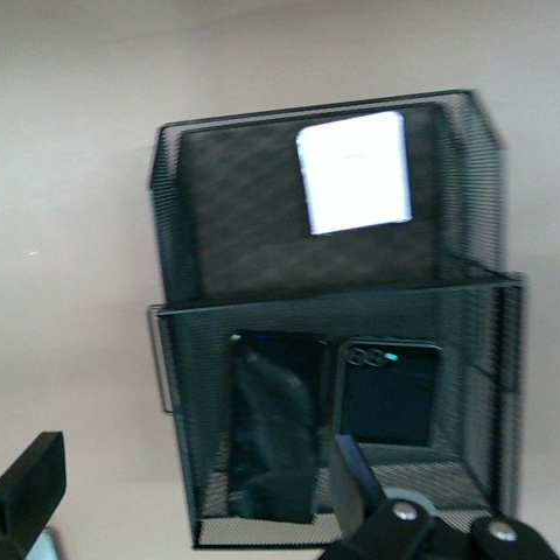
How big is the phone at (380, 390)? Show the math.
Physical size ≈ 6.9 cm
Edge pixels: (336, 388), (434, 394)
Size in pixels = √((434 − 336)² + (394 − 388)²) = 98 px
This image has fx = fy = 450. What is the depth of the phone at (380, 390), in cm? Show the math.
Depth = focal length × physical size / size in pixels = 450 × 6.9 / 98 = 31.7 cm
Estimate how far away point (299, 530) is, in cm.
35.4
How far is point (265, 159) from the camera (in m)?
0.428
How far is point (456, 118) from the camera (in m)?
0.367
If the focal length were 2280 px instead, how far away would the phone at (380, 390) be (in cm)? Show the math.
Depth = focal length × physical size / size in pixels = 2280 × 6.9 / 98 = 160.5 cm
